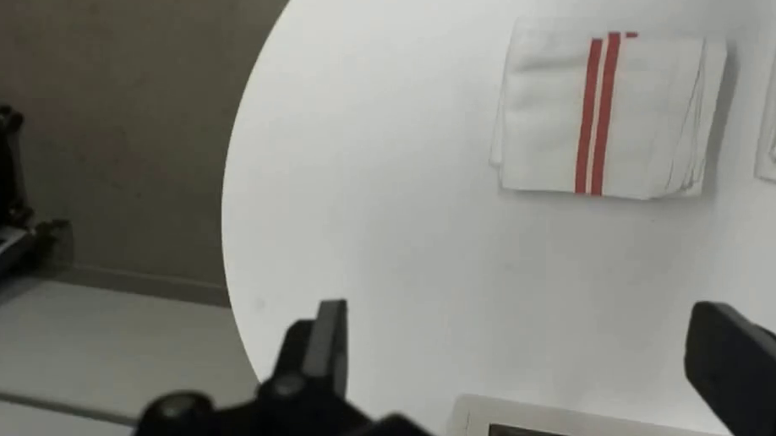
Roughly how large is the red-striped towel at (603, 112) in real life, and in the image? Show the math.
Physical size ≈ 18.9 cm
Edge pixels: (499, 103), (711, 123)
Size in pixels = sqrt((711 - 499)^2 + (123 - 103)^2) = 213 px
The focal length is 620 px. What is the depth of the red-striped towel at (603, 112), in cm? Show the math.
Depth = focal length * physical size / size in pixels = 620 * 18.9 / 213 = 55.0 cm
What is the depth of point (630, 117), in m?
0.570
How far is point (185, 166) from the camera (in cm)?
158.0
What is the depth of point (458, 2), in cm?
59.9
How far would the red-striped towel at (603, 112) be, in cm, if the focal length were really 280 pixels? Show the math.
Depth = focal length * physical size / size in pixels = 280 * 18.9 / 213 = 24.8 cm
